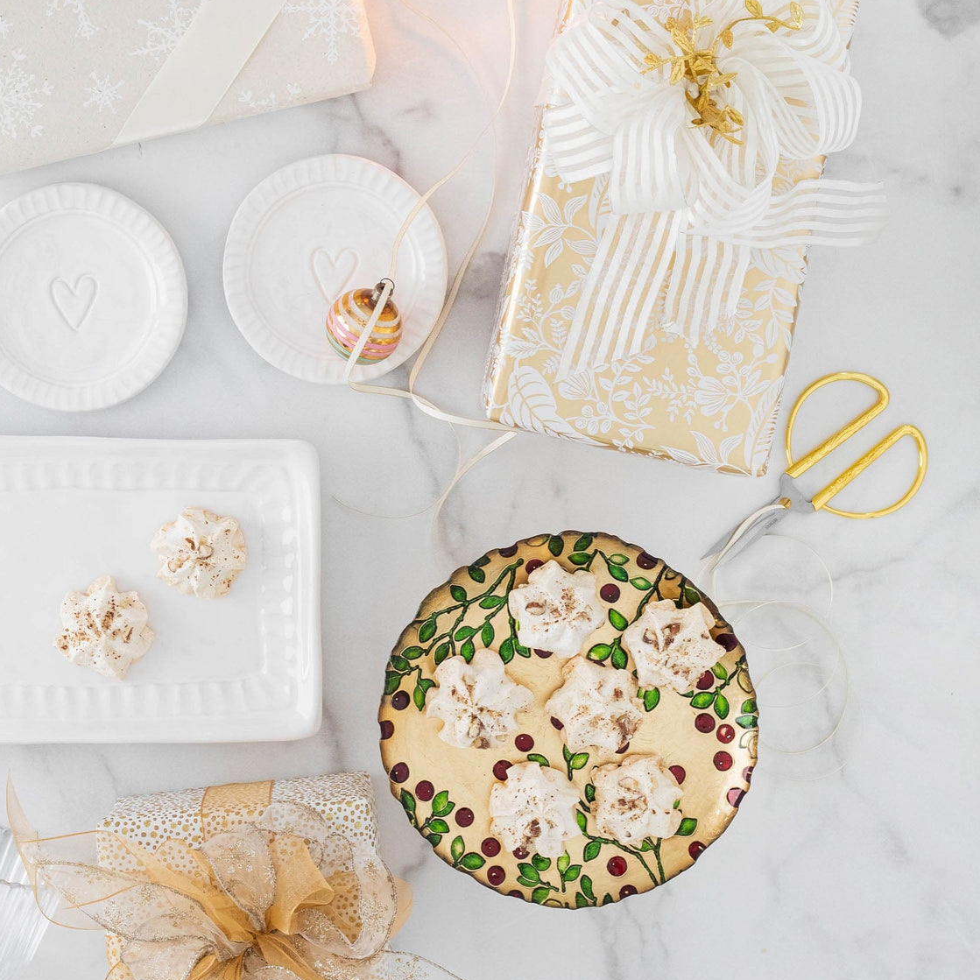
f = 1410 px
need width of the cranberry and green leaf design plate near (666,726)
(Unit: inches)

about 7.9 in

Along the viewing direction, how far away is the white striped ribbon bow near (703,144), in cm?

about 73.1 cm

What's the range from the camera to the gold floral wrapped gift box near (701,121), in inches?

about 28.8 in

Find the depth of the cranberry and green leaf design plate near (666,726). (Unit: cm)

about 75.5 cm

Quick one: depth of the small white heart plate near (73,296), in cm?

about 84.7 cm

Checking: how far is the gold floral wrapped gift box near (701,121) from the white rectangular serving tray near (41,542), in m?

about 0.449 m

